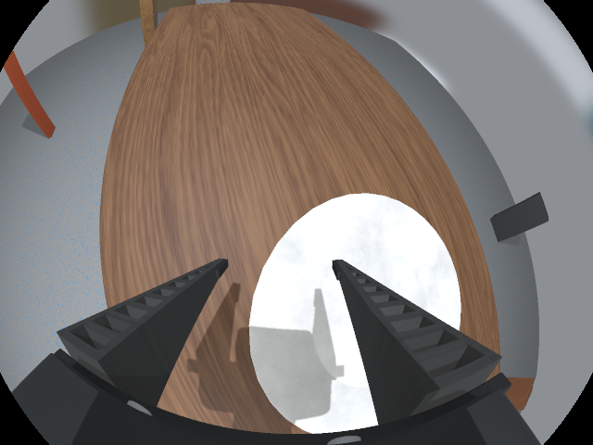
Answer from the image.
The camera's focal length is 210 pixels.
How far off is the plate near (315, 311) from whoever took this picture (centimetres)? Around 16.6 centimetres
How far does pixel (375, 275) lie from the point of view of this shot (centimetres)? Around 19.3 centimetres
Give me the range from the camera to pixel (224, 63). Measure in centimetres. Around 25.8 centimetres
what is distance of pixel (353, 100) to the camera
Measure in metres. Around 0.299 metres
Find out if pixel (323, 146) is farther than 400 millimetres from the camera No
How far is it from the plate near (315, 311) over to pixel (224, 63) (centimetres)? Around 37.8 centimetres
